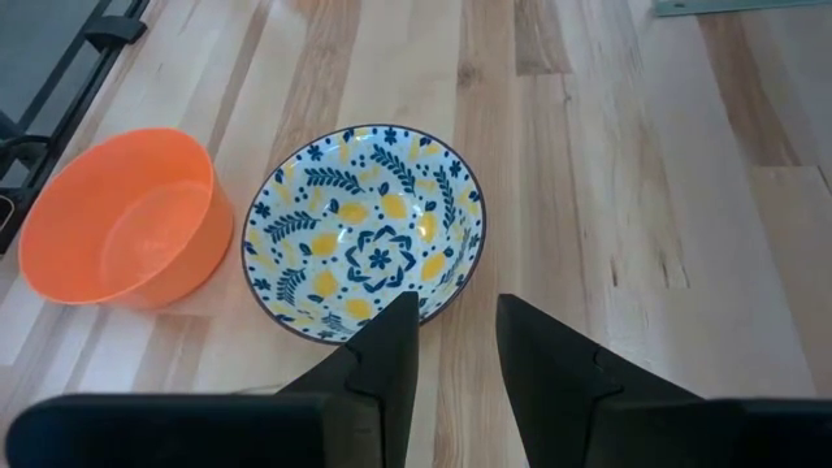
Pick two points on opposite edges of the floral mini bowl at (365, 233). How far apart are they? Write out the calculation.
Actual span ≈ 12.0 cm
Edges: (243, 260), (483, 200)
Apparent span = √((483 - 243)² + (260 - 200)²) = 247 px
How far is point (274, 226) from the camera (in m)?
0.226
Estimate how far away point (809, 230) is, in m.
0.226
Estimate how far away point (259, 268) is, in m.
0.208
